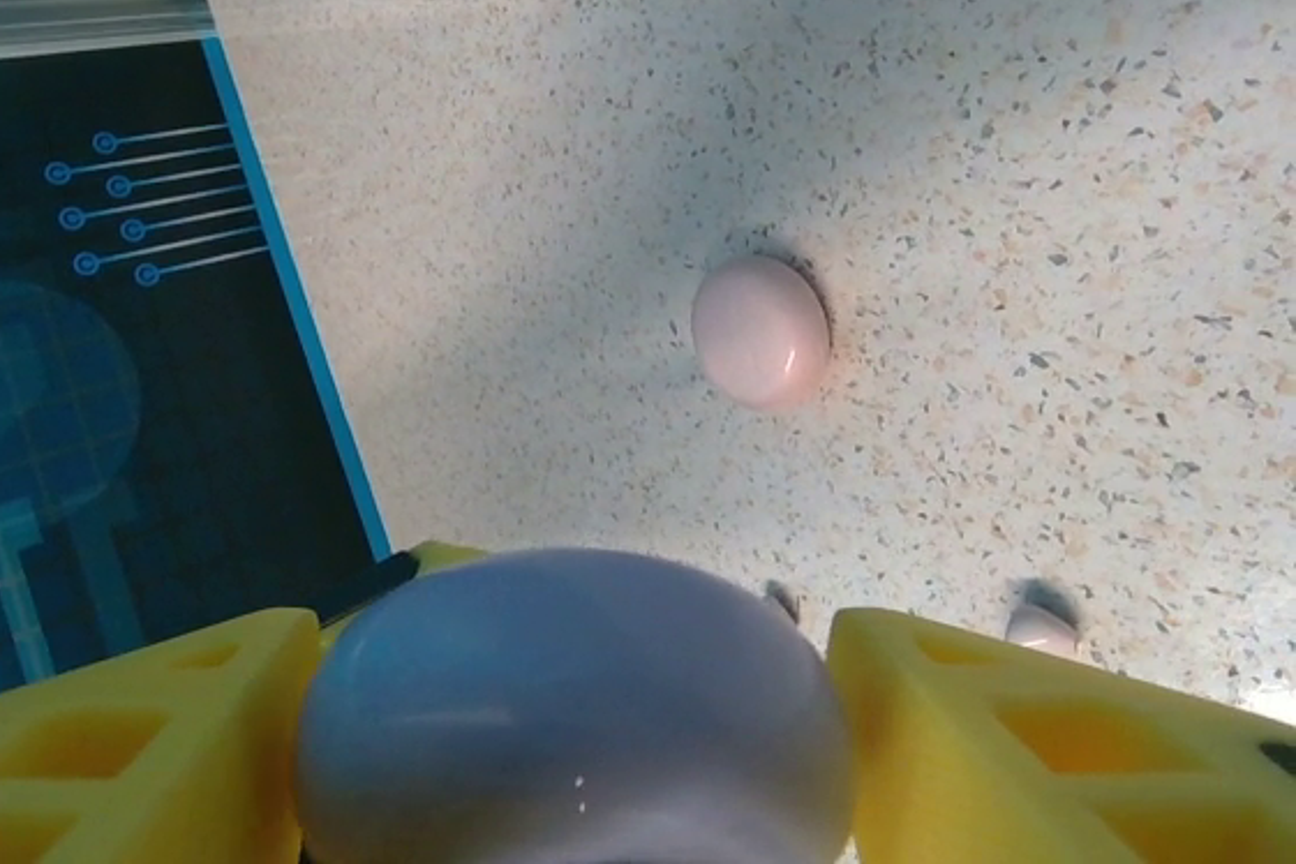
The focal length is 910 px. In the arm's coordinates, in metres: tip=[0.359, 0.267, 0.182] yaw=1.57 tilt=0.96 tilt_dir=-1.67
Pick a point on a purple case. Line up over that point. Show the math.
Purple case: at (567, 701)
Going straight down, the gripper lands at: (1250, 305)
Offset right in the image ≈ 0.016 m (as if seen from straight overhead; perspective puts the point's pixel left of the landing spot)
Offset up in the image ≈ 0.013 m (as if seen from straight overhead; perspective puts the point's pixel below the landing spot)
Image right, in the arm's axes = (cos(yaw), sin(yaw)) = (cos(1.57), sin(1.57)) = (0.001, 1.000)
Image up, in the arm's axes = (-sin(yaw), cos(yaw)) = (-1.000, 0.001)
Move = offset right · image right + offset up · image up = 0.016 · (0.001, 1.000) + 0.013 · (-1.000, 0.001) = (-0.013, 0.016) m
New position = tip + move = (0.359, 0.267) + (-0.013, 0.016) = (0.346, 0.283) m
Distance to move = √((-0.013)² + 0.016²) = 0.021 m
Lined up to begin with (within 0.02 m)? 0.021 ≥ 0.02, so no
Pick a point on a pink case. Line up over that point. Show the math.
Pink case: at (758, 331)
Going straight down, the gripper lands at: (1250, 305)
Offset right in the image ≈ -0.114 m
Offset up in the image ≈ -0.038 m
Image right, in the arm's axes = (cos(yaw), sin(yaw)) = (cos(1.57), sin(1.57)) = (0.001, 1.000)
Image up, in the arm's axes = (-sin(yaw), cos(yaw)) = (-1.000, 0.001)
Move = offset right · image right + offset up · image up = -0.114 · (0.001, 1.000) + (-0.038) · (-1.000, 0.001) = (0.038, -0.114) m
New position = tip + move = (0.359, 0.267) + (0.038, -0.114) = (0.397, 0.153) m
Distance to move = √(0.038² + (-0.114)²) = 0.120 m
Lined up to begin with (within 0.02 m)? 0.120 ≥ 0.02, so no
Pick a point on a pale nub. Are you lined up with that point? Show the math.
Pale nub: at (1045, 624)
Going straight down, the gripper lands at: (1250, 305)
Offset right in the image ≈ -0.022 m
Offset up in the image ≈ -0.093 m
Image right, in the arm's axes = (cos(yaw), sin(yaw)) = (cos(1.57), sin(1.57)) = (0.001, 1.000)
Image up, in the arm's axes = (-sin(yaw), cos(yaw)) = (-1.000, 0.001)
Move = offset right · image right + offset up · image up = -0.022 · (0.001, 1.000) + (-0.093) · (-1.000, 0.001) = (0.093, -0.022) m
New position = tip + move = (0.359, 0.267) + (0.093, -0.022) = (0.452, 0.245) m
Distance to move = √(0.093² + (-0.022)²) = 0.096 m
Lined up (within 0.02 m)? 0.096 ≥ 0.02, so no
